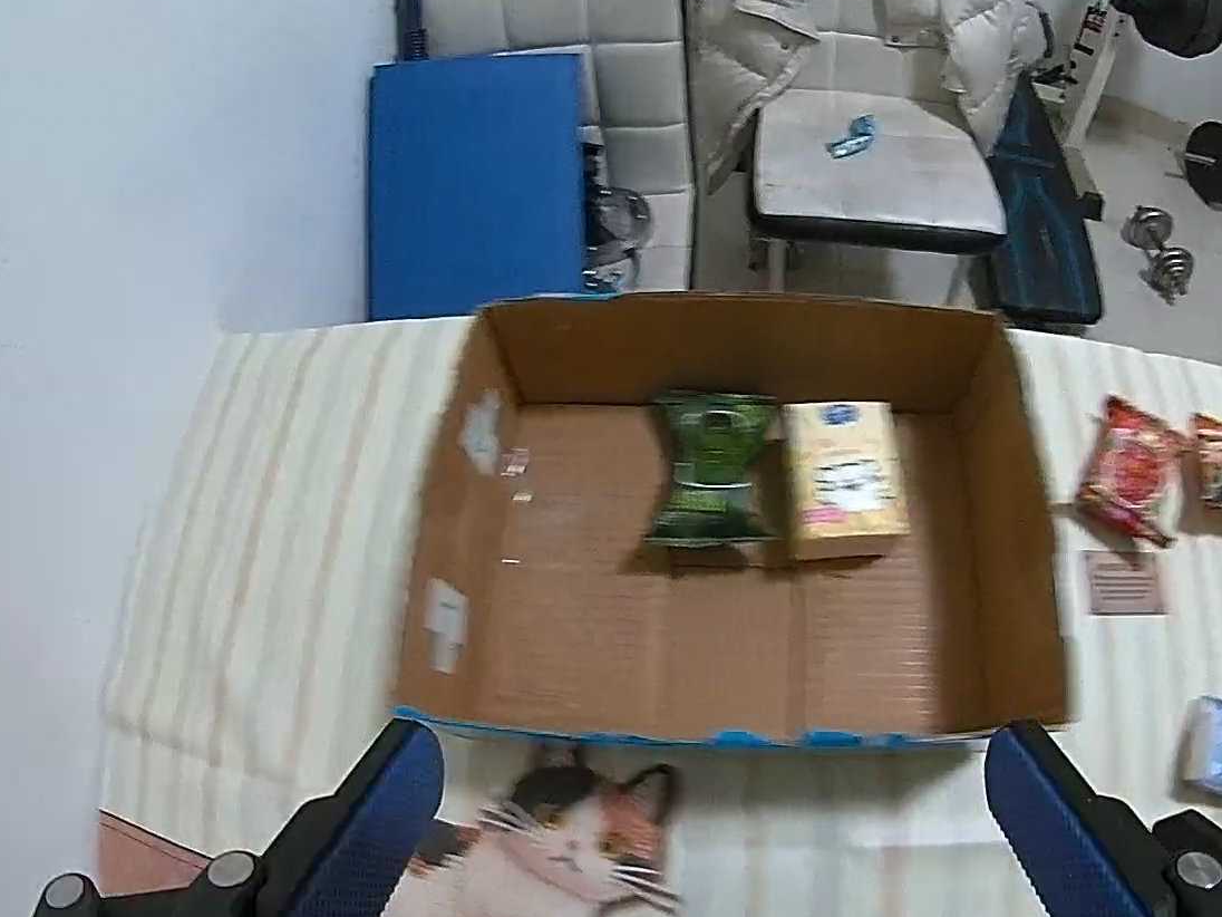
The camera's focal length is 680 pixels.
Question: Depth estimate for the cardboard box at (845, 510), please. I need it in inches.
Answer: Roughly 15.6 in

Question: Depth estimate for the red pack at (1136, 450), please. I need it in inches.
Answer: Roughly 17.4 in

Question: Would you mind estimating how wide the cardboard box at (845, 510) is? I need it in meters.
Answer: Roughly 0.070 m

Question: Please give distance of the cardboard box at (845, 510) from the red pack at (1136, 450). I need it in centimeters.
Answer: Roughly 25.2 cm

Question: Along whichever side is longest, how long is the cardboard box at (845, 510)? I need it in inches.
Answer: Roughly 3.9 in

